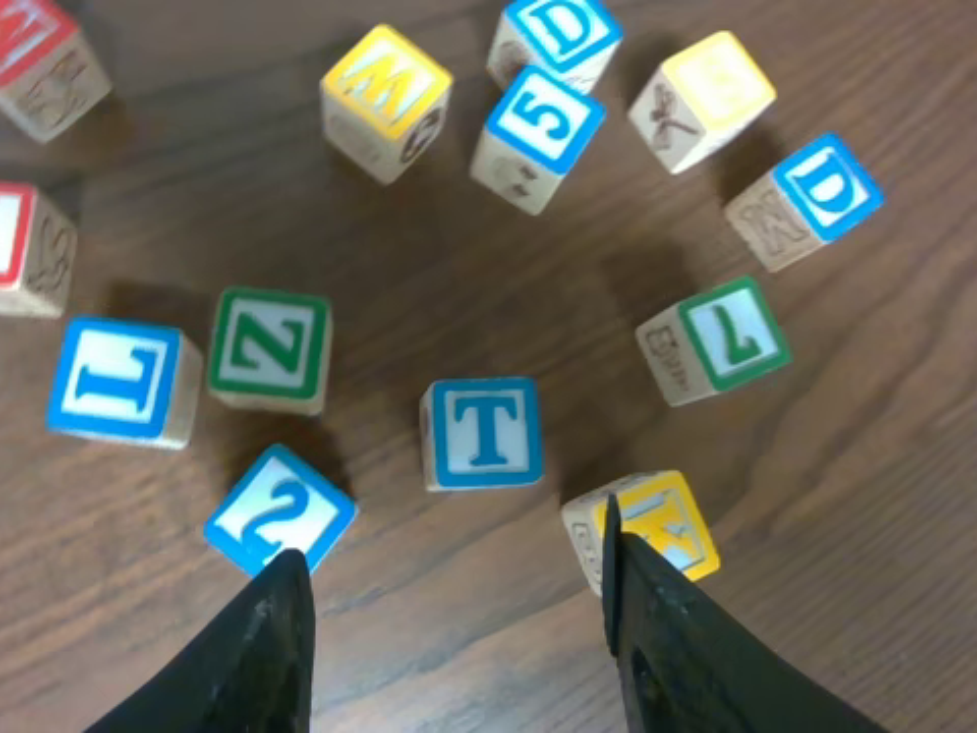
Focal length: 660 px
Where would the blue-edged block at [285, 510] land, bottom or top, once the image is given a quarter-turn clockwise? top
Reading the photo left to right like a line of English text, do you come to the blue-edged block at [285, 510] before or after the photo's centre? before
